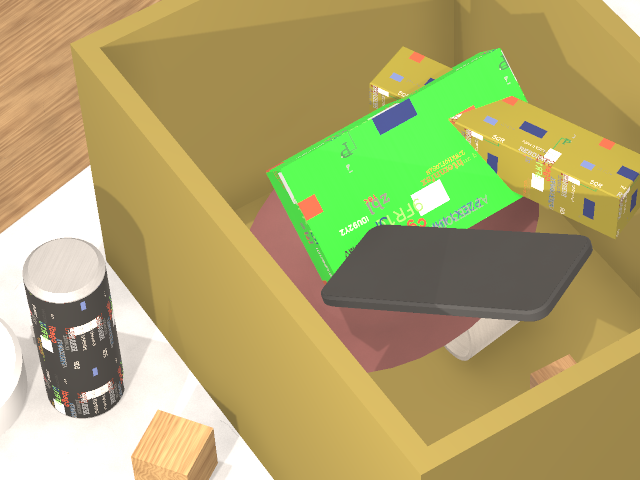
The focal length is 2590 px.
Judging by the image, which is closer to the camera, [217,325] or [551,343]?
[217,325]

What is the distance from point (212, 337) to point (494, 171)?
8.29 inches

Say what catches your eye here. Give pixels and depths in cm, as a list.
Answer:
- block (175, 450): 166.4 cm

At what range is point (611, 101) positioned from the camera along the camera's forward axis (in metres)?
1.676

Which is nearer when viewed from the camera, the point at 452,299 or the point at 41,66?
the point at 452,299

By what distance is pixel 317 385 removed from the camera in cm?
151.9

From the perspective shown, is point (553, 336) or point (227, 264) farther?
point (553, 336)

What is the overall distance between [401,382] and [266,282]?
24.5 centimetres

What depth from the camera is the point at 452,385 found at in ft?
5.688

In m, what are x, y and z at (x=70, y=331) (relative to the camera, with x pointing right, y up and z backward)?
(-0.159, -0.058, -1.654)

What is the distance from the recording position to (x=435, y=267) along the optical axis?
1573mm

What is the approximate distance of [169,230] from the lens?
1644 mm

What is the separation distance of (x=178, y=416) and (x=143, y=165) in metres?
0.171

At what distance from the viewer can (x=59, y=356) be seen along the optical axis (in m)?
1.676

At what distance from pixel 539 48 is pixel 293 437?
0.324 metres

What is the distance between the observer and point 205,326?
1672mm

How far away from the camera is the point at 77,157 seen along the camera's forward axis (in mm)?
2867

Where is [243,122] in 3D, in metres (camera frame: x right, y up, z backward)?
(-0.053, 0.081, -1.778)
